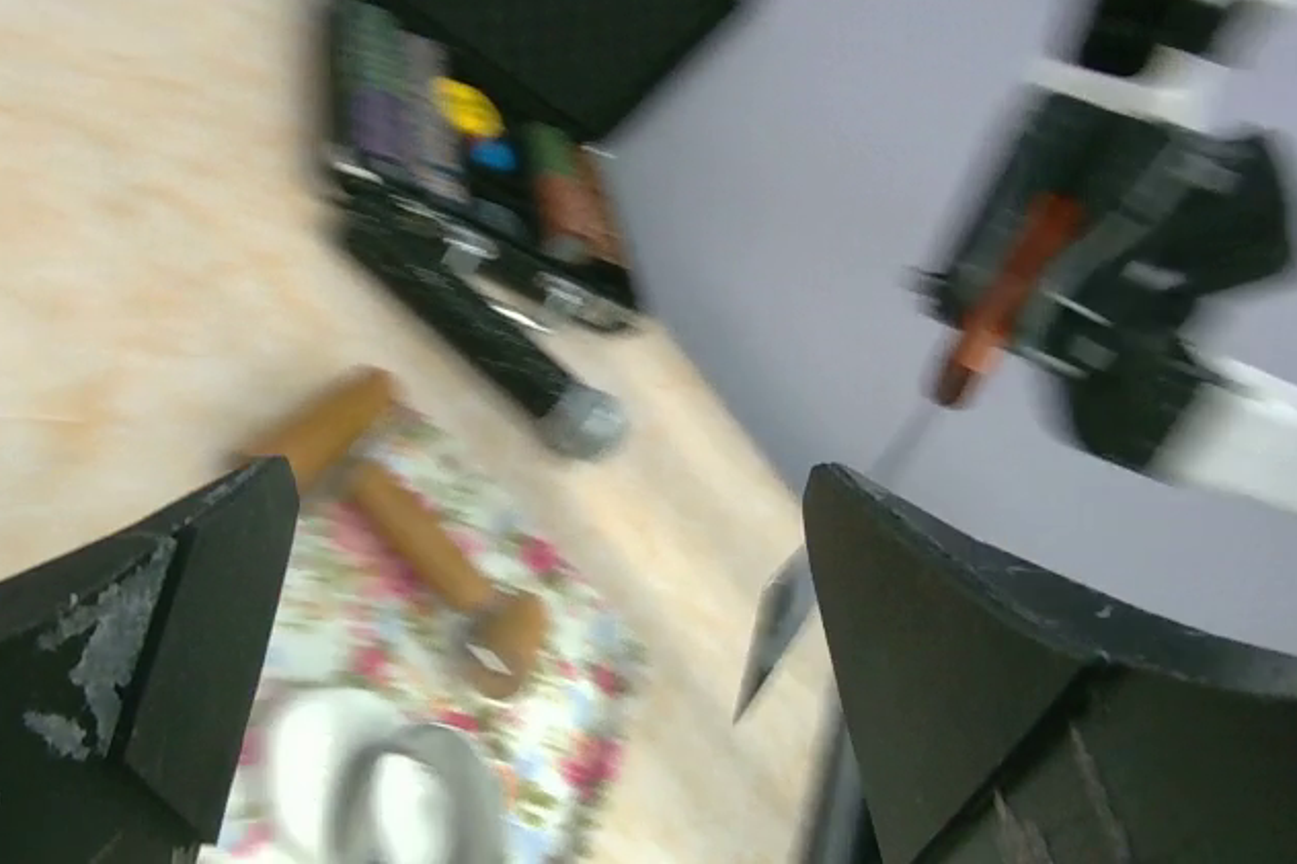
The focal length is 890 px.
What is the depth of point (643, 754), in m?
0.495
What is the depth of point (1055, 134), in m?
0.341
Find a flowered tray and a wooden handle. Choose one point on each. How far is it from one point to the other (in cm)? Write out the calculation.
Flowered tray: at (362, 626), depth ≈ 41.1 cm
Wooden handle: at (390, 505), depth ≈ 43.4 cm
Gap in the image plane ≈ 5.4 cm
Depth gap = 43.4 - 41.1 = 2.3 cm
Straight-line distance = √(gap in the image plane² + depth gap²) = √(5.4² + 2.3²) = 5.9 cm
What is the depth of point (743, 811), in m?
0.529
